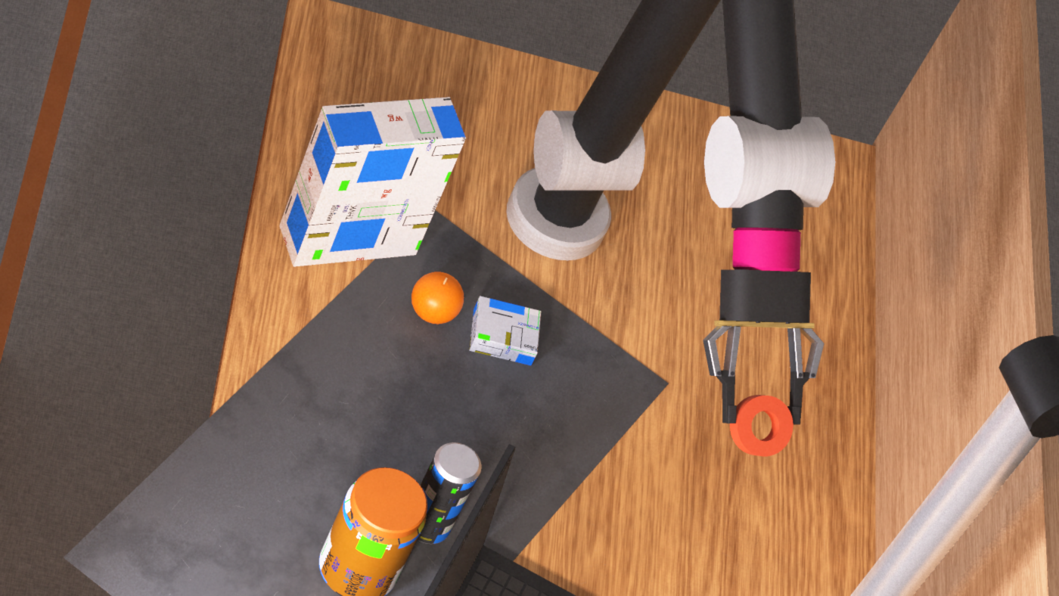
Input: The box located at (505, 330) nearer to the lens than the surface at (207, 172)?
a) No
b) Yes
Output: b
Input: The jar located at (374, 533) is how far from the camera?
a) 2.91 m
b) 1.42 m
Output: a
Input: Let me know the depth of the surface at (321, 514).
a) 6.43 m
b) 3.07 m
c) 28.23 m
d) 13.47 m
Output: b
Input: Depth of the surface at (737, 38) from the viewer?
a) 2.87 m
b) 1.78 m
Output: a
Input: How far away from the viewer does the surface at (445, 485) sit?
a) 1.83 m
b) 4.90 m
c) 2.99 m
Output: c
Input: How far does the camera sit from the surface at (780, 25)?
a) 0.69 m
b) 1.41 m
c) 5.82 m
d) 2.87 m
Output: d
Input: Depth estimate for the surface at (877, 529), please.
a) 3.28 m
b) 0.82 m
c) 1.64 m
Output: a
